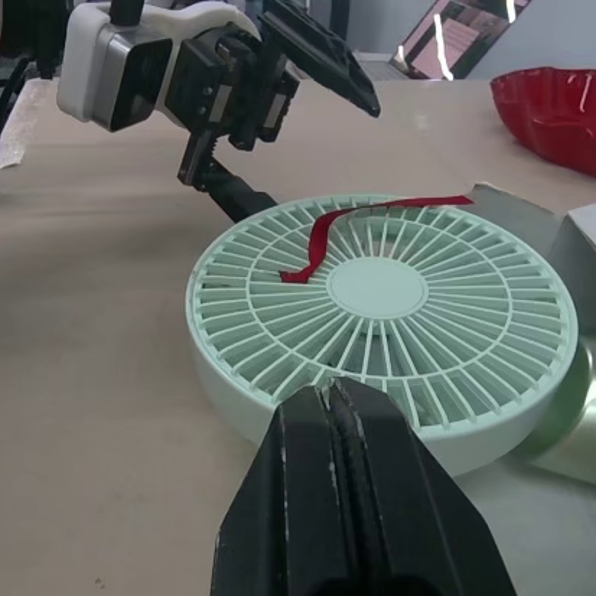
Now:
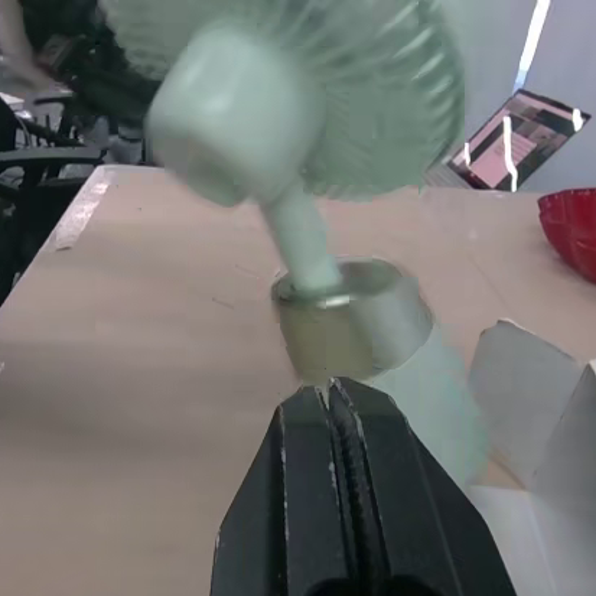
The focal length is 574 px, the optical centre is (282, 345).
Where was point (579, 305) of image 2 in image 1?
[538, 182]
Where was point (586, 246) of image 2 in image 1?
[542, 122]
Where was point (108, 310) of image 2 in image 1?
[71, 223]
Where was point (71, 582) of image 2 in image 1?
[89, 474]
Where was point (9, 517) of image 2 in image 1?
[12, 425]
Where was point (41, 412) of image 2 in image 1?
[22, 325]
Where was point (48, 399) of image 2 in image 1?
[27, 312]
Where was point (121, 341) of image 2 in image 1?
[91, 251]
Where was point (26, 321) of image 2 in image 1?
out of view
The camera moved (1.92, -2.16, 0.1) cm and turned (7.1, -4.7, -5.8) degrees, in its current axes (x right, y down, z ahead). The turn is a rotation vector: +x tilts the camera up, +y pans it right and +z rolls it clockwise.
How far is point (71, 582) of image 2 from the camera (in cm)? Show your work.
Match in image 1: (89, 474)
Lens distortion: small
Corrected for the turn = (89, 474) rotated by (-7.1, 4.7, 5.8) degrees = (119, 529)
Shift in y = 529 − 582 = -53 px
Pixels from centre = 529 − 345 = 184 px
Depth = (focal length × move down − pixels from centre × move ahead) / shift = (574 × (-2.16) − 184 × 0.1) / (-53) = (-1239.84 − 18.4) / (-53) = -1258.24 / (-53) = 23.7 cm
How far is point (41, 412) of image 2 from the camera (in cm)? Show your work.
Match in image 1: (22, 325)
Lens distortion: small
Corrected for the turn = (22, 325) rotated by (-7.1, 4.7, 5.8) degrees = (76, 373)
Shift in y = 373 − 412 = -39 px
Pixels from centre = 373 − 345 = 28 px
Depth = (focal length × move down − pixels from centre × move ahead) / shift = (574 × (-2.16) − 28 × 0.1) / (-39) = (-1239.84 − 2.8) / (-39) = -1242.64 / (-39) = 31.9 cm
